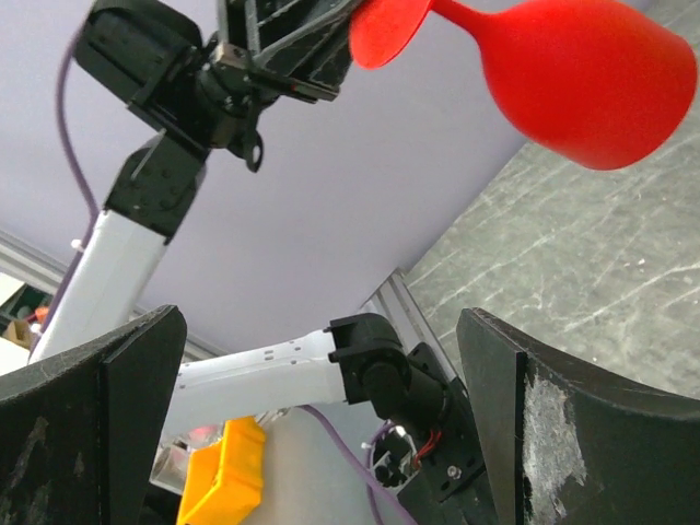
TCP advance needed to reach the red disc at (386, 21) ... 12.9 cm
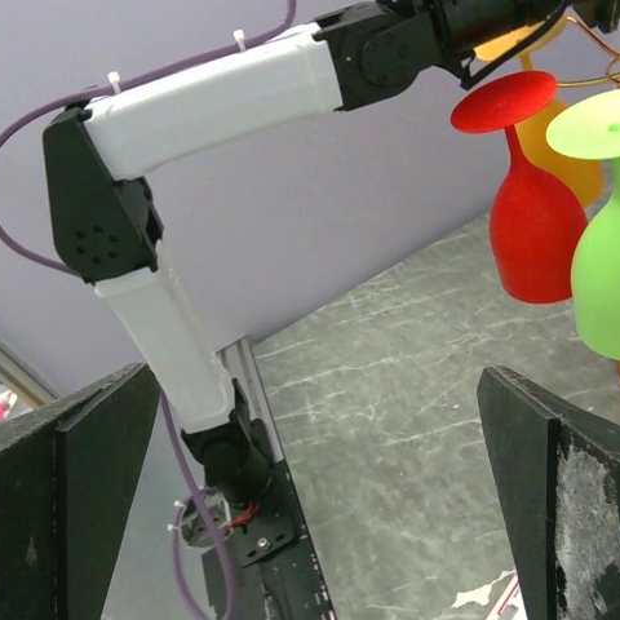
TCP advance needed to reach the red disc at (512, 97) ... 28.2 cm
